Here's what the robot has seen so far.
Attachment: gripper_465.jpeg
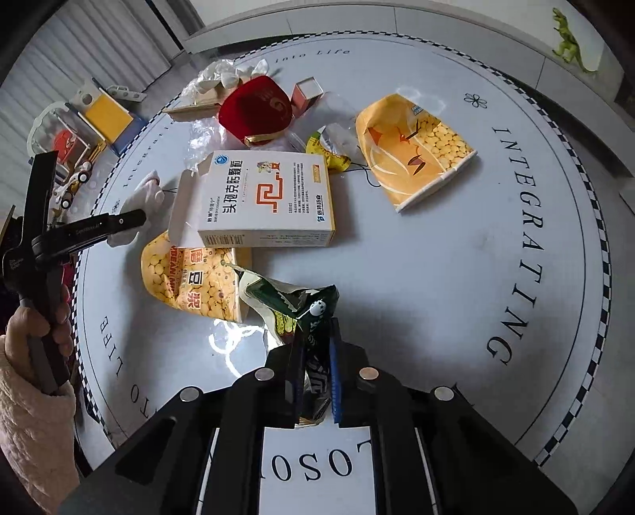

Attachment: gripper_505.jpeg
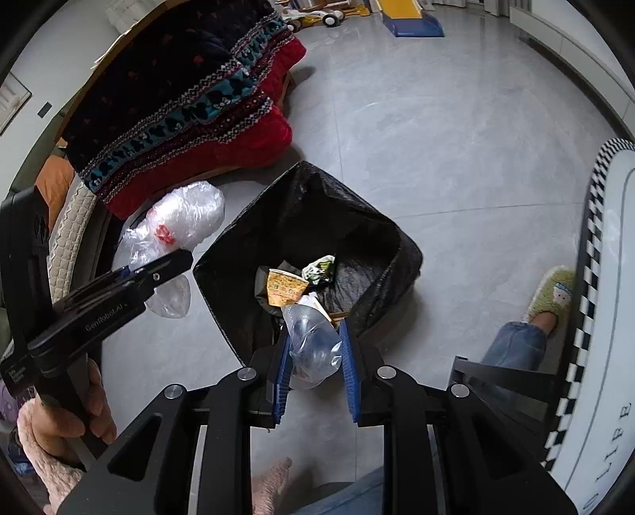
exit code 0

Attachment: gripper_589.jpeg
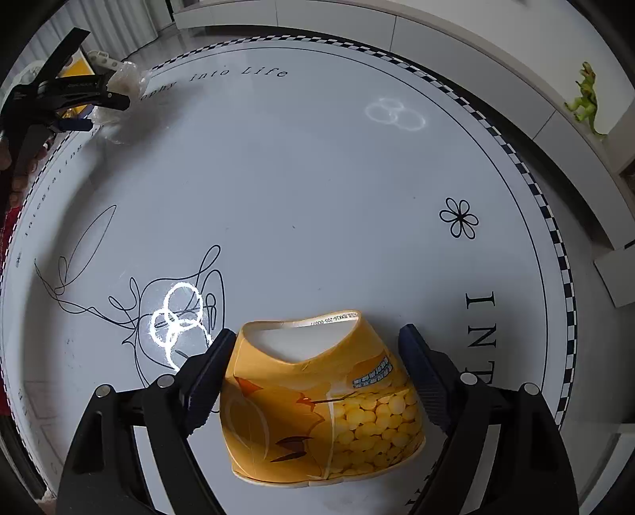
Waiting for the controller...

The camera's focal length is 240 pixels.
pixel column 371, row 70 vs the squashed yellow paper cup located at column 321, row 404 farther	pixel column 371, row 70
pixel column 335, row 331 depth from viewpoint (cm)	9
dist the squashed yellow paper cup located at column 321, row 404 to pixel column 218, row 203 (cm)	13
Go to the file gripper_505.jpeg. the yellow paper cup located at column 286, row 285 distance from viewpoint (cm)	56
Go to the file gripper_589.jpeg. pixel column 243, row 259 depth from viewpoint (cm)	13
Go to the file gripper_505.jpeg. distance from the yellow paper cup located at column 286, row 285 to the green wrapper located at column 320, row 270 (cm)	9
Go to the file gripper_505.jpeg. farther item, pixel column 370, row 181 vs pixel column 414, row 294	pixel column 370, row 181
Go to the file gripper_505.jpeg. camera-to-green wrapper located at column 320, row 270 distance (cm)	57
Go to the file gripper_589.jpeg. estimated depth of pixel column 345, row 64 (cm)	19
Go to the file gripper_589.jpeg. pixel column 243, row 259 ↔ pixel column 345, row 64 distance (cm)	24
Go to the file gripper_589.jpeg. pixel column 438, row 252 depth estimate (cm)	13
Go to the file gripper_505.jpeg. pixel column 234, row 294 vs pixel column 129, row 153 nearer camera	pixel column 234, row 294
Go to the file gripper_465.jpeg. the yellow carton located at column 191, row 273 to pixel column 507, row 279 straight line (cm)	23
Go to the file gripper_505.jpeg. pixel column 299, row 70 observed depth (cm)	104
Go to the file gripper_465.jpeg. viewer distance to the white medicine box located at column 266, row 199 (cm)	15
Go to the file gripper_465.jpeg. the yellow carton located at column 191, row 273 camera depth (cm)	16
